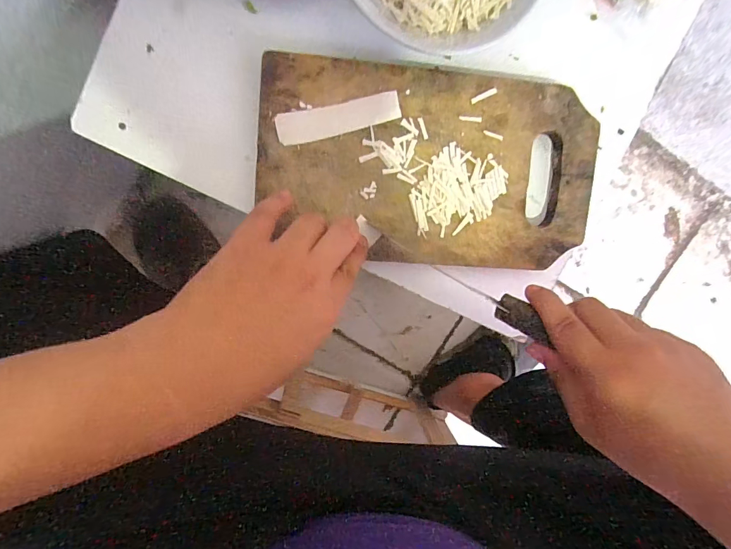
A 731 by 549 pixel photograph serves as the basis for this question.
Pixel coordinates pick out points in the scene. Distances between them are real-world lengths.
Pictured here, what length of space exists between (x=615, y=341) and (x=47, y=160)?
0.540 metres

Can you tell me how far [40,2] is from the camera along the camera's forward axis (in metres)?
0.312

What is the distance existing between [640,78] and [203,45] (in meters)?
0.362

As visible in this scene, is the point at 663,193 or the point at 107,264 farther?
the point at 663,193

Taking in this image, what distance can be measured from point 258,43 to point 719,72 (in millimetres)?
567

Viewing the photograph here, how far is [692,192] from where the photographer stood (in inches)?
28.70

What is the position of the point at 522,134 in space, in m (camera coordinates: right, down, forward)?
(0.131, -0.117, 0.332)

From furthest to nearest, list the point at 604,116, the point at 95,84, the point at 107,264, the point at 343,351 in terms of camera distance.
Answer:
the point at 343,351 → the point at 107,264 → the point at 604,116 → the point at 95,84

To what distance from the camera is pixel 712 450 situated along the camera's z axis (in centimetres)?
27.6

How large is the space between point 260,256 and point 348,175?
118mm

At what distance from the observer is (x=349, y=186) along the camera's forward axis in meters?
0.325

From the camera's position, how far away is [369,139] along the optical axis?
319mm

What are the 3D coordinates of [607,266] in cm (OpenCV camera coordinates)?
(45.3, -1.5, 74.5)

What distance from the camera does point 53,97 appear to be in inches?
14.70

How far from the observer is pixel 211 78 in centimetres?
31.9

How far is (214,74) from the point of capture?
31.9 cm

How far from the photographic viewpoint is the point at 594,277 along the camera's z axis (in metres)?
0.746

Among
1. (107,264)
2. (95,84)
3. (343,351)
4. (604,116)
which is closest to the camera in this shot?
(95,84)

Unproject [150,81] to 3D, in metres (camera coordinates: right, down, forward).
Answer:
(-0.168, -0.151, 0.310)

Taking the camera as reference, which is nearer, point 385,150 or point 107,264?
point 385,150

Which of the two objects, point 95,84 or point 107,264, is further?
point 107,264

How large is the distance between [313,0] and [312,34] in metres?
0.022

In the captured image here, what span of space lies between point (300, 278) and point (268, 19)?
216mm
